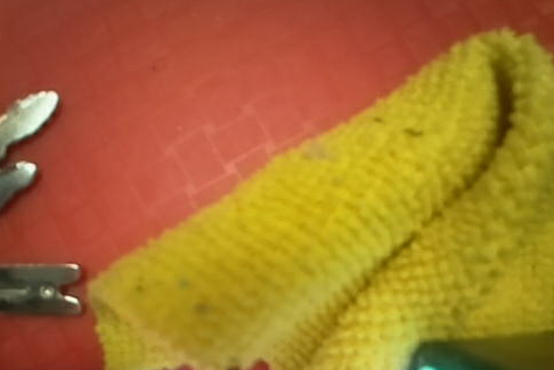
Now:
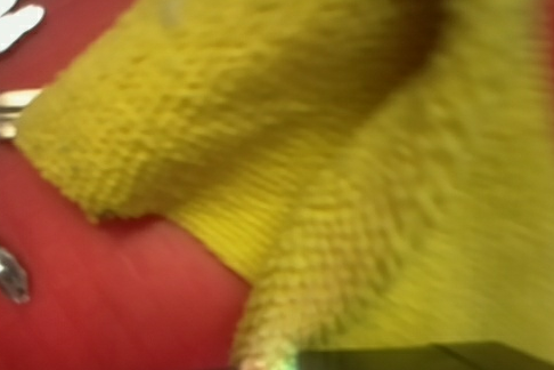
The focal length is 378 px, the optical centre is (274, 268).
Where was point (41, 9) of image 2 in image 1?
[33, 166]
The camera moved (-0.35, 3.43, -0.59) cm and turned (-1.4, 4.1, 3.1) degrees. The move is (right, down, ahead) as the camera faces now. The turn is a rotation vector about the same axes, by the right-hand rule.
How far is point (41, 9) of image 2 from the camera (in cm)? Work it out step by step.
Same point in image 1: (33, 166)
Lens distortion: too large to triangulate
Depth ≈ 7.0 cm
